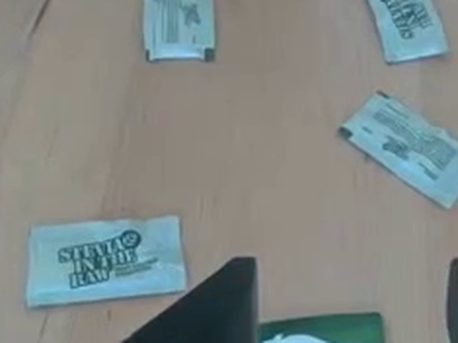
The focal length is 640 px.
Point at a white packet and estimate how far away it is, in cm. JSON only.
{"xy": [98, 258], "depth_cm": 25.9}
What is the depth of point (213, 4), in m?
0.330
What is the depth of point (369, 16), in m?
0.334
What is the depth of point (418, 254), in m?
0.272
